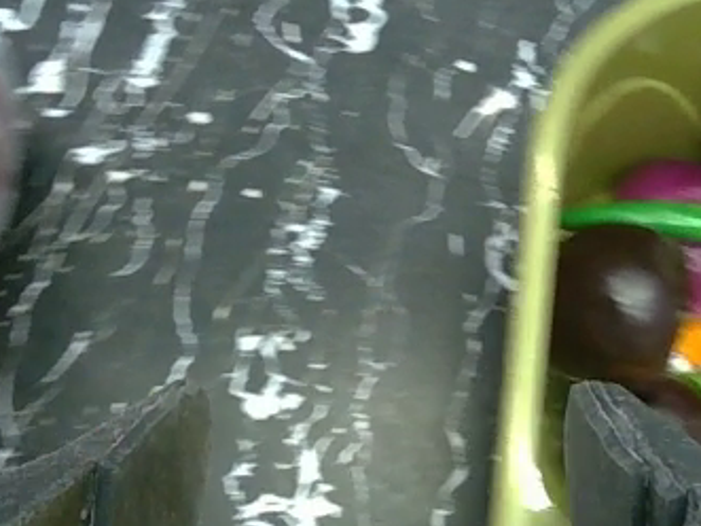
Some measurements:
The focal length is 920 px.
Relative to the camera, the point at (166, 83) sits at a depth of 47.5 cm.
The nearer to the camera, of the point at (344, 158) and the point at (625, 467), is the point at (625, 467).
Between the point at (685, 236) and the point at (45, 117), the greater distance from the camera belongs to the point at (45, 117).
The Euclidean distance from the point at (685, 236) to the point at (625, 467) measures 25.9 cm.
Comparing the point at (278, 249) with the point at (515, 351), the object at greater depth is the point at (278, 249).
